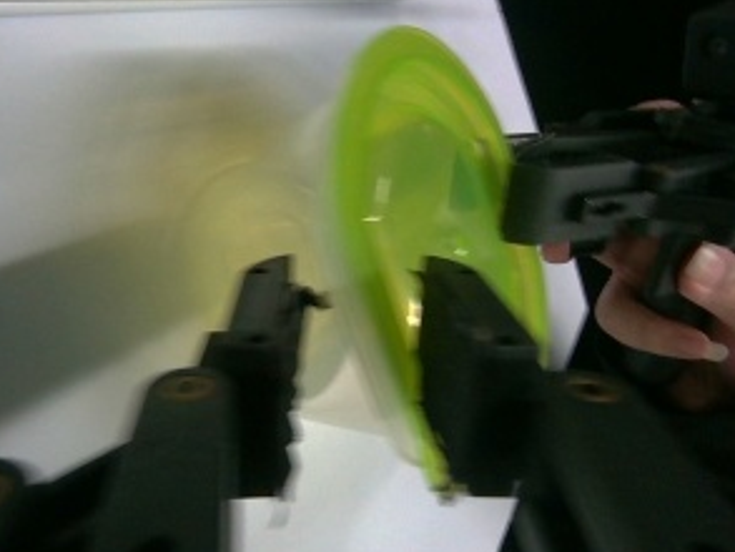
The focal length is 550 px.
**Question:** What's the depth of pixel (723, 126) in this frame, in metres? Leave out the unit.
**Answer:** 0.21

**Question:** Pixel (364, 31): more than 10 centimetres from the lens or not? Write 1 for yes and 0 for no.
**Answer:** 1

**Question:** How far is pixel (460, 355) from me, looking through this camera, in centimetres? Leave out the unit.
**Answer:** 8

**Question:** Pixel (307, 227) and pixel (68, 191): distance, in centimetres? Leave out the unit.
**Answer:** 8

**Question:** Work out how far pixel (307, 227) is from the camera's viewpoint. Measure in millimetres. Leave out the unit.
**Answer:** 182

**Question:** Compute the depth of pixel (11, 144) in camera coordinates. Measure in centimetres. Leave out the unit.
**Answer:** 10

